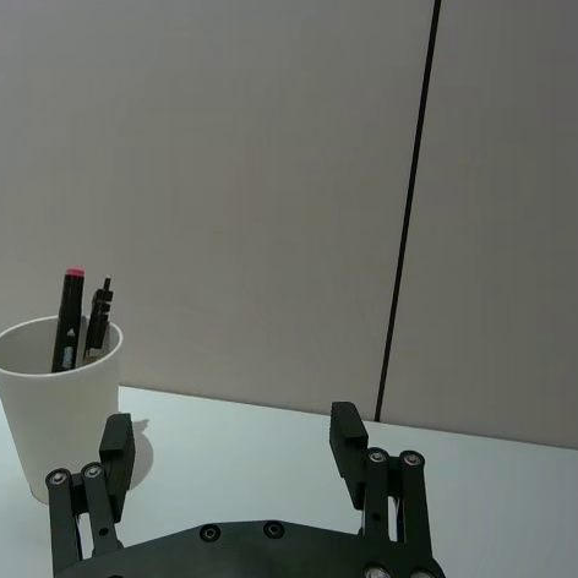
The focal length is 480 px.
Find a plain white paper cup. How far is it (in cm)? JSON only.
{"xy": [58, 412], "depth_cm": 29.8}
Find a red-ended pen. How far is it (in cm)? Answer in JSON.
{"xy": [69, 320], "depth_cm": 35.3}
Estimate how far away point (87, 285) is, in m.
0.46
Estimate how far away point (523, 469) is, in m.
0.38
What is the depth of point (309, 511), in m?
0.34
